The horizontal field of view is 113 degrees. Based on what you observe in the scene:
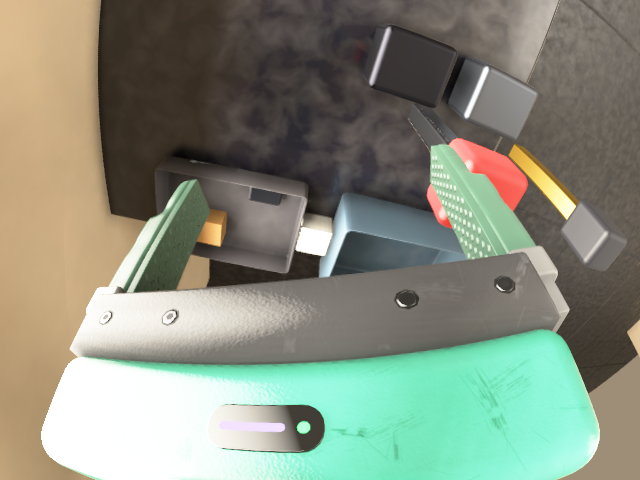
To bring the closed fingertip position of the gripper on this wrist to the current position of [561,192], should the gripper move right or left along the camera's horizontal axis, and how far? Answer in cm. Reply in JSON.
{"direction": "right", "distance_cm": 23.6}

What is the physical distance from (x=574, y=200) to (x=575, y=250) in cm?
5.4

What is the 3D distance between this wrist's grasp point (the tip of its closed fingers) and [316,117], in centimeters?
36.3

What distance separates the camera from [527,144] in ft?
4.525

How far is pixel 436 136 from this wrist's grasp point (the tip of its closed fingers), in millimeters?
150

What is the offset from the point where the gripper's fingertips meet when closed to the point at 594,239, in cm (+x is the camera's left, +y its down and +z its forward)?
(-22.5, 2.9, 4.7)

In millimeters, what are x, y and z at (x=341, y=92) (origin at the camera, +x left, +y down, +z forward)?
(-32, -219, 449)

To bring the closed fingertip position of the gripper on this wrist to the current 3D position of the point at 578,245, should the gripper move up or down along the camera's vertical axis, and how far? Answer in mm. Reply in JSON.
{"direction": "down", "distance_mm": 34}

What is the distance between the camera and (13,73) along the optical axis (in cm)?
22.5

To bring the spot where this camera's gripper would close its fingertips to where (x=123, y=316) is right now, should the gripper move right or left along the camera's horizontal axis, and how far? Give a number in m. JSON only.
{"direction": "left", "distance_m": 0.044}

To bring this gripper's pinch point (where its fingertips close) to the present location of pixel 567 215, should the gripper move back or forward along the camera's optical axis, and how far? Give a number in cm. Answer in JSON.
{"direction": "forward", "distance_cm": 9.1}

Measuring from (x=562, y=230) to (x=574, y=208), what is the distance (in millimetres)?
23

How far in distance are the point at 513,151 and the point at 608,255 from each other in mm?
183

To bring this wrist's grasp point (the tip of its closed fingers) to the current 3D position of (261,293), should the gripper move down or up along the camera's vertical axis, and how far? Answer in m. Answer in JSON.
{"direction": "down", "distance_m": 0.040}

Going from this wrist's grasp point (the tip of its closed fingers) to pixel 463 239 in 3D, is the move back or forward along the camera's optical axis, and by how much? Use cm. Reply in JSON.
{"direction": "back", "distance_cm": 4.0}

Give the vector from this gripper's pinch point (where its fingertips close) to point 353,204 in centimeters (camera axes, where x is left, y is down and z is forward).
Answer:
(-5.8, -2.9, 38.0)

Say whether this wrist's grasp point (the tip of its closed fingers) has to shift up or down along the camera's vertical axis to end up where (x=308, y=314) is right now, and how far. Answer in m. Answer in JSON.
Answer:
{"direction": "down", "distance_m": 0.043}

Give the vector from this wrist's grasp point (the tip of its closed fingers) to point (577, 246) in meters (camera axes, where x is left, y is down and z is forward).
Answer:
(-0.221, 0.034, 0.065)

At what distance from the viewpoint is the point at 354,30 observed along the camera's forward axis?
38.8 centimetres

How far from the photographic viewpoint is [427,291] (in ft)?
0.198
